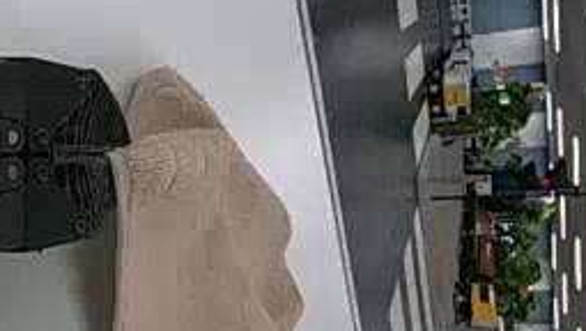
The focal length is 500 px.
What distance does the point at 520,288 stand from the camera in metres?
10.10

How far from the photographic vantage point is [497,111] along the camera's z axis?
8.82 metres

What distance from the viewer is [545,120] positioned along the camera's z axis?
11.99 meters

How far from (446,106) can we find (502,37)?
523.1 cm

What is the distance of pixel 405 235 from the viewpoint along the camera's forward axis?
5.68 metres

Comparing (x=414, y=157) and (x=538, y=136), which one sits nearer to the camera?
(x=414, y=157)

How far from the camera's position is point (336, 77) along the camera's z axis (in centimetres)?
355.8

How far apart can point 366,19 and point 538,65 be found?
9467mm

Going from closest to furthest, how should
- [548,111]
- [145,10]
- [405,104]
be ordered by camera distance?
[145,10]
[405,104]
[548,111]

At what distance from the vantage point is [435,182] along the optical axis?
7.74 meters

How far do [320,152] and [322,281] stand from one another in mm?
157

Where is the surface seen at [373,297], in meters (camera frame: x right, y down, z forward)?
(0.662, 1.084, 4.105)

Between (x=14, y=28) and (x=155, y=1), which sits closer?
(x=14, y=28)

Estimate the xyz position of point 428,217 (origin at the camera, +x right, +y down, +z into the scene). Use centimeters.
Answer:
(192.1, 73.0, 705.0)

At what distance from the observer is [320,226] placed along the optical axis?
23.80 inches

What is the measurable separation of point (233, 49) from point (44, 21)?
196 mm

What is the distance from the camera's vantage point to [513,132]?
28.925 ft

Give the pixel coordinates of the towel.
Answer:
(201,270)
